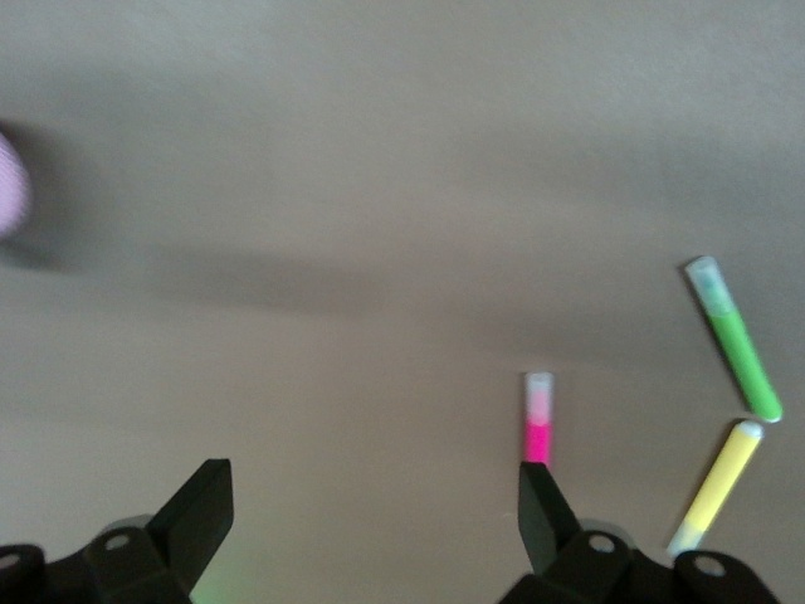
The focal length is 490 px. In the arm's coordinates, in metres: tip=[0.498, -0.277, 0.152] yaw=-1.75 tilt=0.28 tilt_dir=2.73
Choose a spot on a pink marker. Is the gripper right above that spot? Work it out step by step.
Pink marker: pixel (537, 383)
Going straight down, the gripper lands at: (405, 315)
Gap right in the picture ≈ 0.087 m
Gap up in the picture ≈ -0.048 m
Picture right, in the arm's axes = (cos(yaw), sin(yaw)) = (cos(-1.75), sin(-1.75)) = (-0.178, -0.984)
Picture up, in the arm's axes = (-sin(yaw), cos(yaw)) = (0.984, -0.178)
Move = gap right × picture right + gap up × picture up = 0.087 × (-0.178, -0.984) + (-0.048) × (0.984, -0.178) = (-0.063, -0.077) m
Goal = tip + move = (0.498, -0.277) + (-0.063, -0.077) = (0.435, -0.354) m
Distance to move = √((-0.063)² + (-0.077)²) = 0.099 m
Lined up (within 0.02 m)? 0.099 ≥ 0.02, so no
